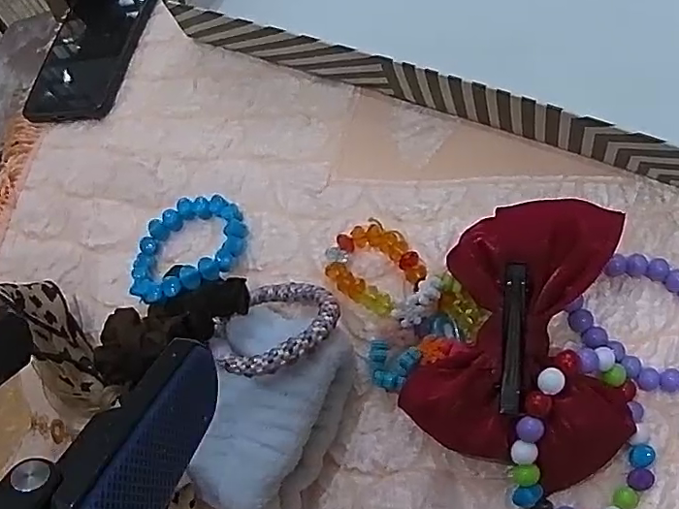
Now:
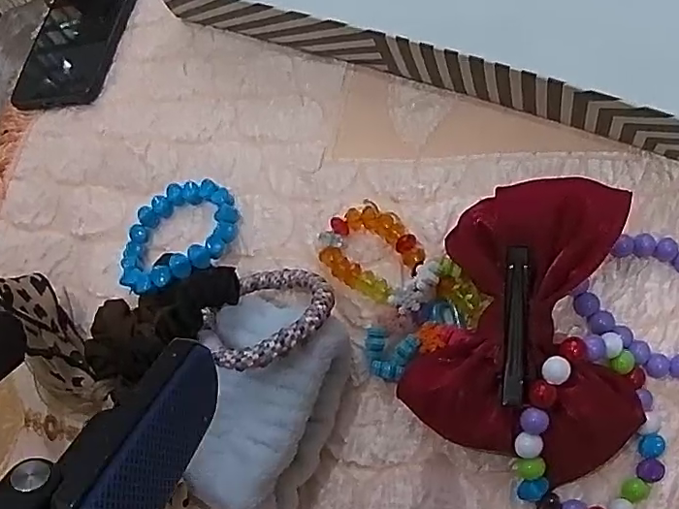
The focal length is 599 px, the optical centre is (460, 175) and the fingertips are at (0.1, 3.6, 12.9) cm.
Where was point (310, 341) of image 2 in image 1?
[317, 351]
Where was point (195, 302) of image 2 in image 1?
[204, 311]
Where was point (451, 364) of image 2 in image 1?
[450, 375]
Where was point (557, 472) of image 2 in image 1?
[551, 479]
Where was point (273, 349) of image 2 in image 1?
[281, 357]
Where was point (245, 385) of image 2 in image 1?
[252, 390]
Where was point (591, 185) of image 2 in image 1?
[586, 207]
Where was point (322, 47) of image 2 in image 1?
[330, 70]
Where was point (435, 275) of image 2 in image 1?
[436, 291]
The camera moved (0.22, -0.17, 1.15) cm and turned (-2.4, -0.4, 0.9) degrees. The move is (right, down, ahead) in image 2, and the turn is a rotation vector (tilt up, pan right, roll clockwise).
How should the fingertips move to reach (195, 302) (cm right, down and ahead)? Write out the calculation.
In image 1: (204, 311)
Lens distortion: too large to triangulate
Depth ≈ 20.0 cm
Right of the camera ≈ -9.7 cm
Down from the camera ≈ 4.6 cm
Offset = (right, down, depth) − fingertips = (-9.7, 4.6, 20.0) − (0.1, 3.6, 12.9) = (-9.8, 1.0, 7.1) cm
Would closing now pinch that exact spot? no
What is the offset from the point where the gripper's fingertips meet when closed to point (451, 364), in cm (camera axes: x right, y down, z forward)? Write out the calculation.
In image 1: (450, 375)
Lens distortion: too large to triangulate
Depth ≈ 20.0 cm
Right of the camera ≈ -0.3 cm
Down from the camera ≈ 6.5 cm
Offset = (right, down, depth) − fingertips = (-0.3, 6.5, 20.0) − (0.1, 3.6, 12.9) = (-0.4, 2.9, 7.1) cm
Would closing now pinch that exact spot? no
